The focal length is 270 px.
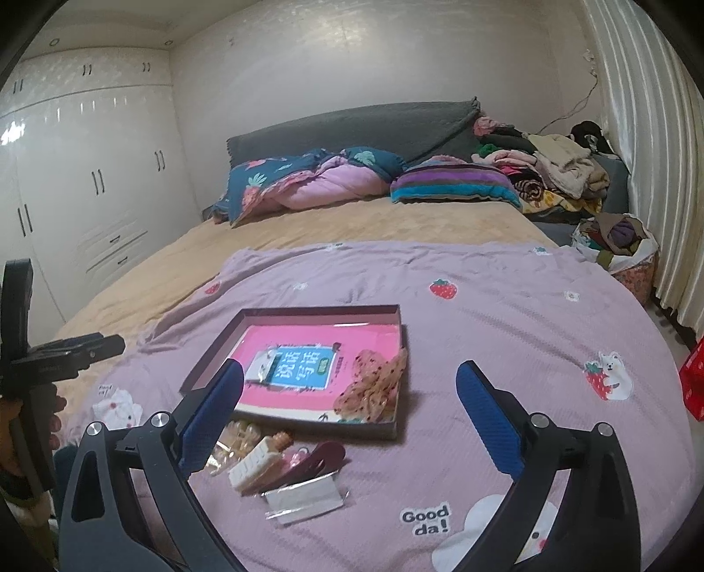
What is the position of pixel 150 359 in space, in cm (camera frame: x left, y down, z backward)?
(42.1, 15.0, -44.1)

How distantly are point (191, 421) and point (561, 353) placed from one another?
439 millimetres

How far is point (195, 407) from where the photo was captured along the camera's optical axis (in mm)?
73

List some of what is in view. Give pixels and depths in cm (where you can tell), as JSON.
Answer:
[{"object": "clear packet", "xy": [304, 497]}, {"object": "dotted organza bow", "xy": [370, 387], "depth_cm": 30.7}, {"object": "shallow open box", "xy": [387, 429], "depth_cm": 25.7}, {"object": "pink book", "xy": [299, 396], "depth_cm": 34.2}, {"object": "dark red clip", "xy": [317, 460], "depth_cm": 23.4}, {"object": "white comb clip", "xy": [255, 464], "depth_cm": 22.5}]

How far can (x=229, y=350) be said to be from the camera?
0.443 metres

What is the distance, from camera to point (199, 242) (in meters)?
1.249

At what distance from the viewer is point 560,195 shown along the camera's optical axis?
1200 mm

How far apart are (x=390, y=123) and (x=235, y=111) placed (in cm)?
150.5

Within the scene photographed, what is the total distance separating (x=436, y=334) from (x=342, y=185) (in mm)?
1114

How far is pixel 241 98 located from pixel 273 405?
2716 millimetres

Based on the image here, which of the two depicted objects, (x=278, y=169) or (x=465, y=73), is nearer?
(x=278, y=169)

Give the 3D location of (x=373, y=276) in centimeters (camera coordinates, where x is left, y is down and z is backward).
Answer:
(-5.4, -2.9, -61.1)

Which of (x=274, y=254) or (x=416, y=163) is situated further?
(x=416, y=163)

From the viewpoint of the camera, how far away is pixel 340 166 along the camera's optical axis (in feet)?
4.413

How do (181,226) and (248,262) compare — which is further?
(181,226)

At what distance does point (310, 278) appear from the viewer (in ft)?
2.080

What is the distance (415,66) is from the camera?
62.28 inches

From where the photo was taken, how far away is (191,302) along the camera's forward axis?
1.891 ft
